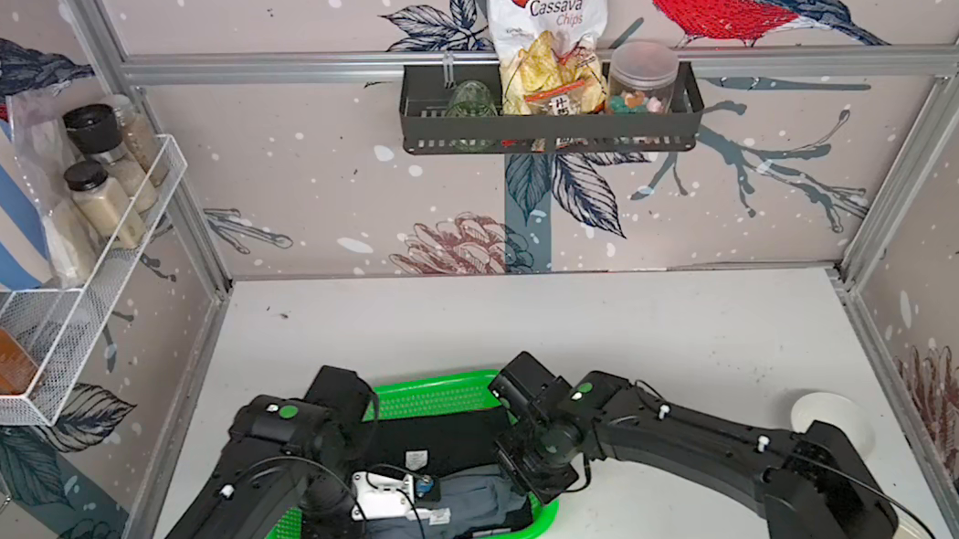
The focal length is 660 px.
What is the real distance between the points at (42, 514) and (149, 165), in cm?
45.4
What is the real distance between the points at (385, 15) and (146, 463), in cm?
76.6
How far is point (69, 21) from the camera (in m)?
0.867
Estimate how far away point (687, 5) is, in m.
0.926
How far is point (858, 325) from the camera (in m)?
1.198
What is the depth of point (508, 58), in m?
0.851
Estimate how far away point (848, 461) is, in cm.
52.8
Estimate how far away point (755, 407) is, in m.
1.039
